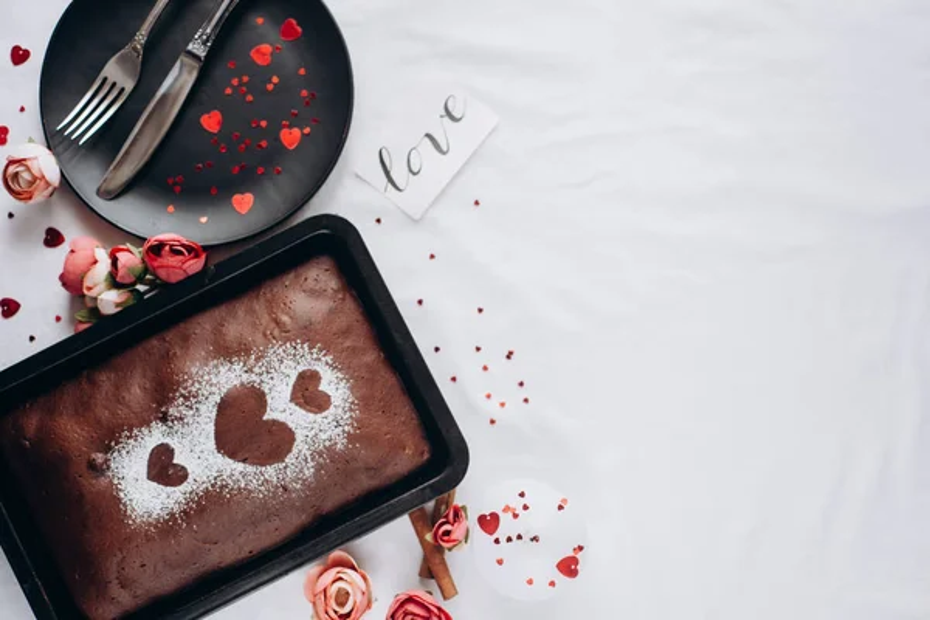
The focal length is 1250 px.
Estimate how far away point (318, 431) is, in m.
0.81
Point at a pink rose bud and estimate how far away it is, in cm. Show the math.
Pixel: (172, 258)
Opposite edges: (143, 251), (205, 262)
Size in pixels = √((205 - 143)² + (262 - 251)²) = 63 px
True size ≈ 4.1 cm
Distance = focal length · true size / size in pixels = 1250 · 4.1 / 63 = 81.3 cm
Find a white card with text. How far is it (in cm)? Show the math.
Pixel: (425, 149)
Opposite edges: (377, 189), (479, 101)
Size in pixels = √((479 - 377)² + (189 - 101)²) = 135 px
True size ≈ 10.0 cm
Distance = focal length · true size / size in pixels = 1250 · 10.0 / 135 = 92.6 cm
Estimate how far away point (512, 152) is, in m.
0.93
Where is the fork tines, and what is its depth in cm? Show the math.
Pixel: (93, 109)
Opposite edges: (67, 135), (118, 84)
Size in pixels = √((118 - 67)² + (135 - 84)²) = 72 px
True size ≈ 5.1 cm
Distance = focal length · true size / size in pixels = 1250 · 5.1 / 72 = 88.5 cm
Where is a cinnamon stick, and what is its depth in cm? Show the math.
Pixel: (433, 554)
Opposite edges: (414, 510), (451, 597)
Size in pixels = √((451 - 414)² + (597 - 510)²) = 95 px
True size ≈ 6.7 cm
Distance = focal length · true size / size in pixels = 1250 · 6.7 / 95 = 88.2 cm
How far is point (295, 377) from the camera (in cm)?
81.6
